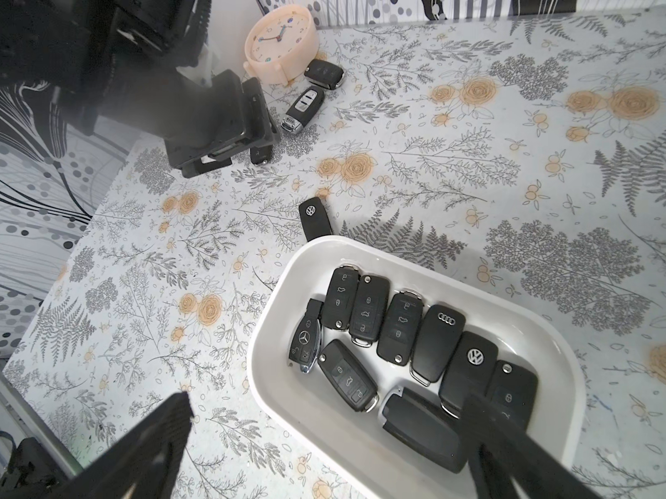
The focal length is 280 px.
How far do the arm's fingertips sit from the car key at (349, 378)?
Answer: 8 inches
How far do the arm's fingertips sit from the shallow white rectangular storage box at (380, 465)?
Answer: 8 inches
